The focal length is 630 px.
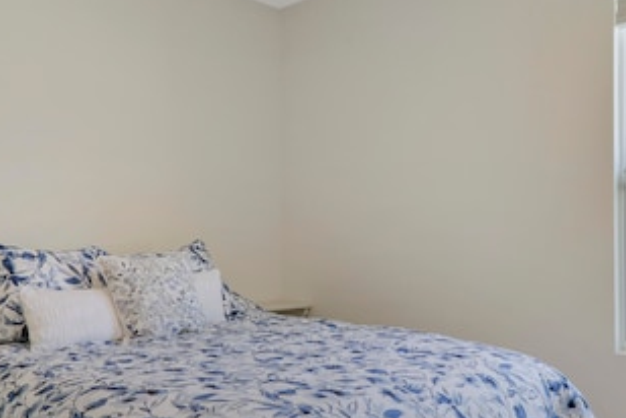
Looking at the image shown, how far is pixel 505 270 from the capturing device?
9.92 ft

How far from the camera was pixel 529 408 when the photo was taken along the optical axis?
1907 mm

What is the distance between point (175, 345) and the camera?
7.42ft

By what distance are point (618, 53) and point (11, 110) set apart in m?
2.71

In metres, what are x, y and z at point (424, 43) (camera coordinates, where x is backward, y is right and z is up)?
(-3.38, 0.58, 0.87)

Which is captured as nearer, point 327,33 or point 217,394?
point 217,394

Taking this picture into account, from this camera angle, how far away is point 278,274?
160 inches

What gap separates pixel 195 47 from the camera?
12.1ft

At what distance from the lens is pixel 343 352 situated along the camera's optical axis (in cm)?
210

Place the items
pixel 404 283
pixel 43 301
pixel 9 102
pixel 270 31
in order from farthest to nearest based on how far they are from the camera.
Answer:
pixel 270 31, pixel 404 283, pixel 9 102, pixel 43 301

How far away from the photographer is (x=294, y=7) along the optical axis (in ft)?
13.4

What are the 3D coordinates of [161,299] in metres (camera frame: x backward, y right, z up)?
(-2.51, -0.61, -0.37)

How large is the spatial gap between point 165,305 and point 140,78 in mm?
1451

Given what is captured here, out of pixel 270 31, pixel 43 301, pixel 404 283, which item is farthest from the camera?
pixel 270 31

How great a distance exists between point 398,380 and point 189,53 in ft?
8.32

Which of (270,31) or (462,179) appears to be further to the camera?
(270,31)

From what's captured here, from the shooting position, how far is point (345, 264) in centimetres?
372

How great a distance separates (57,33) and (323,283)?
1.99 m

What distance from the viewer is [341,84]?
149 inches

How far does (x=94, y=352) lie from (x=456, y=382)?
1.21 m

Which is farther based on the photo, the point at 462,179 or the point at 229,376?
the point at 462,179

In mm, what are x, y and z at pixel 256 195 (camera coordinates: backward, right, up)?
(-3971, -361, 78)

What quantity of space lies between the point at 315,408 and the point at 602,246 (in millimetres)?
1784
